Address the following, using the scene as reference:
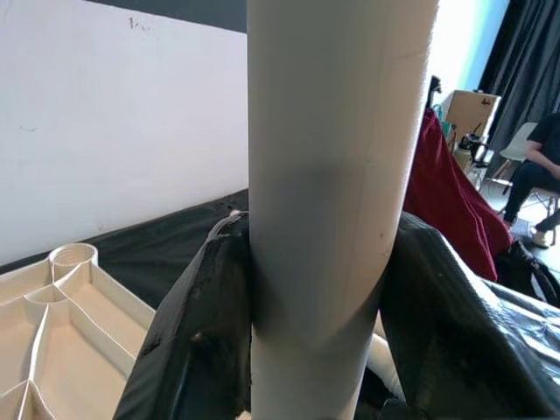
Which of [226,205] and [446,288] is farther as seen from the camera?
[226,205]

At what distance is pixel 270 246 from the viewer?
0.072 m

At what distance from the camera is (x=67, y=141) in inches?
19.97

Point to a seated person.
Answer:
(542,166)

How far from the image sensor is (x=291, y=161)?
0.064 meters

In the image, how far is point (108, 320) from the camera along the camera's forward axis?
17.58 inches

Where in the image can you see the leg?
(333, 176)

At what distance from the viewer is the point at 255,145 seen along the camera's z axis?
0.069m

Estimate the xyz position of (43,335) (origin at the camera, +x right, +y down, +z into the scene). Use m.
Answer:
(-0.280, 0.139, 0.396)

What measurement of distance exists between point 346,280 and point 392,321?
16 millimetres

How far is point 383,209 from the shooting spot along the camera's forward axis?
0.066m

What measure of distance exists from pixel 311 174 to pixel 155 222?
26.80 inches

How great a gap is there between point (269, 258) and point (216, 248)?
0.44 inches

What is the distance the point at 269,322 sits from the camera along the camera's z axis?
0.081m

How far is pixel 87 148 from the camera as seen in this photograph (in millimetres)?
534

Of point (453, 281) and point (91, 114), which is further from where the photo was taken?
point (91, 114)

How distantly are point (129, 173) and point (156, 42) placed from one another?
0.739 feet

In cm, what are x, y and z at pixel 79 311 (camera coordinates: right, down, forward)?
(-25.2, 11.7, 41.8)

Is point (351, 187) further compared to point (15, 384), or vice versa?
point (15, 384)
